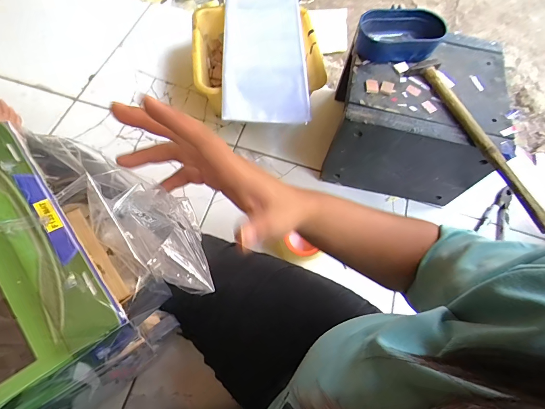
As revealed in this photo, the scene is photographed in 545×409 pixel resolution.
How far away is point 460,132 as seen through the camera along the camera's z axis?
1.661 ft

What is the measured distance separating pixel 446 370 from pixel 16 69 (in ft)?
3.40

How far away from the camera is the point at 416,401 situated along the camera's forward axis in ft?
0.61

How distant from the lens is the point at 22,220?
156 millimetres

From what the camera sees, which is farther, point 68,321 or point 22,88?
point 22,88

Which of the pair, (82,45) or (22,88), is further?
(82,45)

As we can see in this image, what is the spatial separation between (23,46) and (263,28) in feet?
2.08

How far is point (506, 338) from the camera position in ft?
0.58

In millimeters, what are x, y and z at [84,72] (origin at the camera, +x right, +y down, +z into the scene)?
(-474, -332, 791)

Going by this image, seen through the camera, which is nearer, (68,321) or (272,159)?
(68,321)

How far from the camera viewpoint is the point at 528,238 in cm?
68.7

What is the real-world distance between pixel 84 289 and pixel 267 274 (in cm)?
31.8

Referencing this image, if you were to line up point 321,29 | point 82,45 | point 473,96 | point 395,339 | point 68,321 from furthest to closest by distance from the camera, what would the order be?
point 321,29, point 82,45, point 473,96, point 395,339, point 68,321

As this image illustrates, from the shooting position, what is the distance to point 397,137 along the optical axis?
1.731 ft

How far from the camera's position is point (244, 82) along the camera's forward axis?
2.015 ft

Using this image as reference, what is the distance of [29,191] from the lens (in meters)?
0.16

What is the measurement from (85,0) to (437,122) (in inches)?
39.88

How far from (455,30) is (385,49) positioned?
66.9 centimetres

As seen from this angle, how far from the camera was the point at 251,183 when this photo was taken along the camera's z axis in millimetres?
225

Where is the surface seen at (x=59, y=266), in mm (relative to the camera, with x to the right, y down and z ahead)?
(-102, 30, 151)

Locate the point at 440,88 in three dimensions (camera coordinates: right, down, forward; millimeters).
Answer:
(287, -199, 538)

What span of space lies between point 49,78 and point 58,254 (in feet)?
2.73

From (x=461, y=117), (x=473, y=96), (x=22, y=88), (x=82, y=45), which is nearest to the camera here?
(x=461, y=117)
